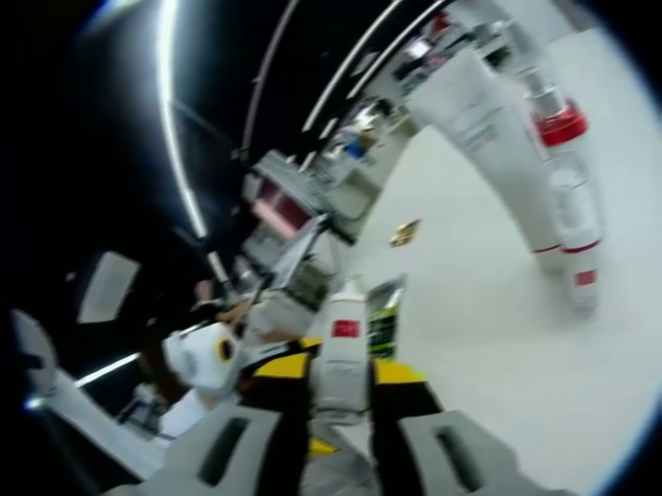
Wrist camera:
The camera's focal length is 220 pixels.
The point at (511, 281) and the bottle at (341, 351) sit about 18.9 cm from each other.
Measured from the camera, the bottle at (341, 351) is 9.9 cm away.
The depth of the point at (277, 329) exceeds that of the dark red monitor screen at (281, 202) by 109.4 cm.
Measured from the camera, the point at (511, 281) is 17.5 cm away.
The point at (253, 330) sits 186.8 cm from the camera.
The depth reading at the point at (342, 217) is 392.9 cm.
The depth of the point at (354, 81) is 383.0 cm.
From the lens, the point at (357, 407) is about 8.2 cm away.
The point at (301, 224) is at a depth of 77.3 cm.
